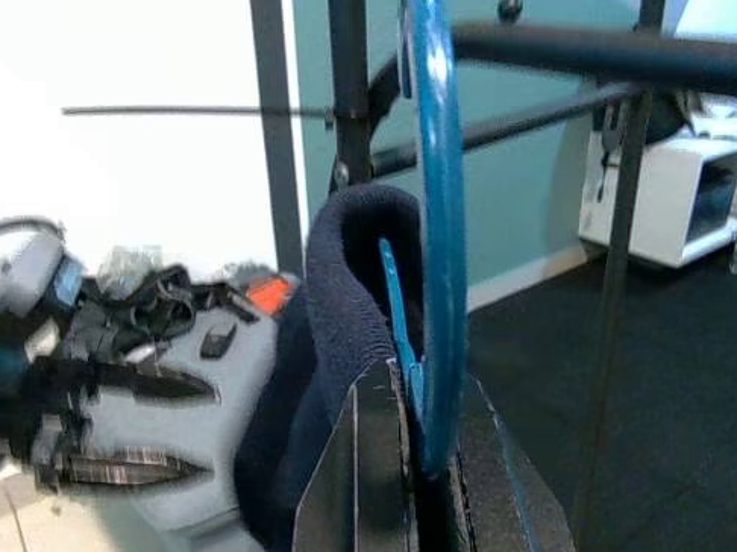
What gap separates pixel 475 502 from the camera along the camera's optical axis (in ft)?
0.223

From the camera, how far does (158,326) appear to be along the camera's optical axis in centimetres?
100.9

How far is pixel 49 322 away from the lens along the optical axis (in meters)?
0.295

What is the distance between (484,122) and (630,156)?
1.073 ft

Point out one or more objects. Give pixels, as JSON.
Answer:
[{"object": "blue hook", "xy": [429, 164]}, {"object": "rail", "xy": [664, 61]}]

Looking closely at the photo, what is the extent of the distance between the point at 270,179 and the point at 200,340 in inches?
14.08

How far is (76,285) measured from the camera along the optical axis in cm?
30.9

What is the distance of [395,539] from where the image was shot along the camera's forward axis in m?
0.063

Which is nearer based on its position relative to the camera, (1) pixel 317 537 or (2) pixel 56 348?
(1) pixel 317 537

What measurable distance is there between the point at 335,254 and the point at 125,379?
0.248m

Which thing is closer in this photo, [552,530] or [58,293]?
[552,530]

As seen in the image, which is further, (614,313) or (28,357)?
(614,313)

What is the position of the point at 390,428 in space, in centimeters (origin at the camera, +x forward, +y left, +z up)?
(7.6, -0.3, -1.9)

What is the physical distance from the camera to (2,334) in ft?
0.930

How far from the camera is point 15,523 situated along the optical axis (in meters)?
1.144

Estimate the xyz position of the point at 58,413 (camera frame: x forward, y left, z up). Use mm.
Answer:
(303, 155, -68)

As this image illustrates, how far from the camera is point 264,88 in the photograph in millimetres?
1120
